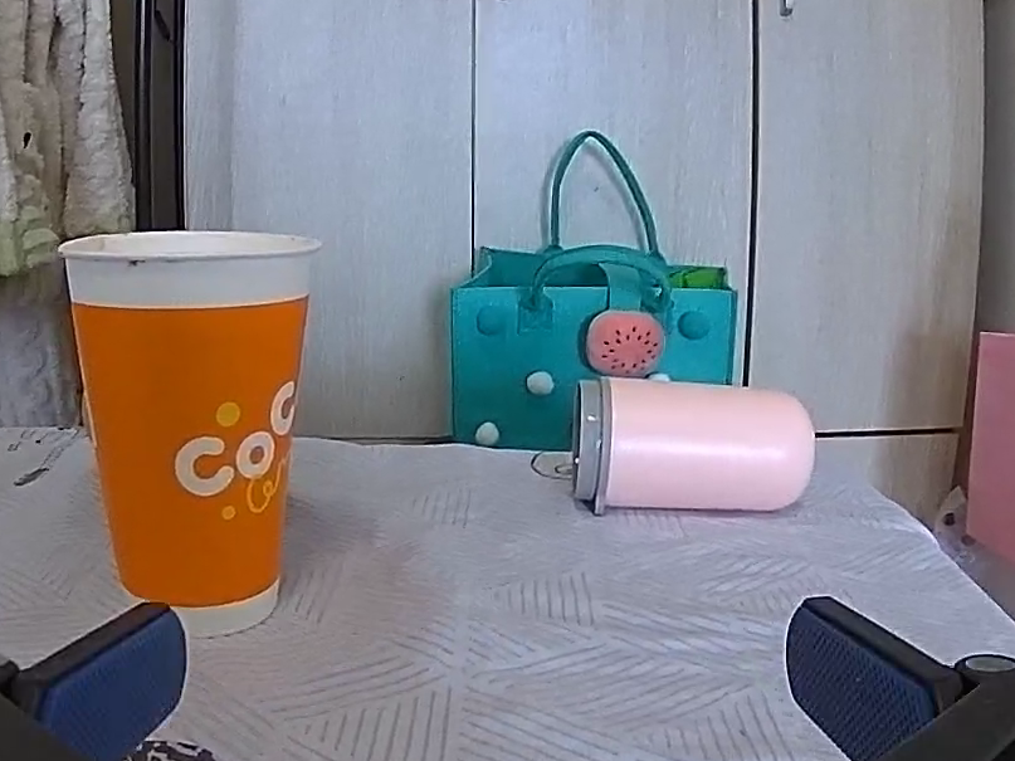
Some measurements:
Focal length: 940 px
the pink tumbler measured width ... 6cm
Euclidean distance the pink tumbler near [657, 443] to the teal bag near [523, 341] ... 53cm
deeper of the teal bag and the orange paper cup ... the teal bag
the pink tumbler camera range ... 43cm
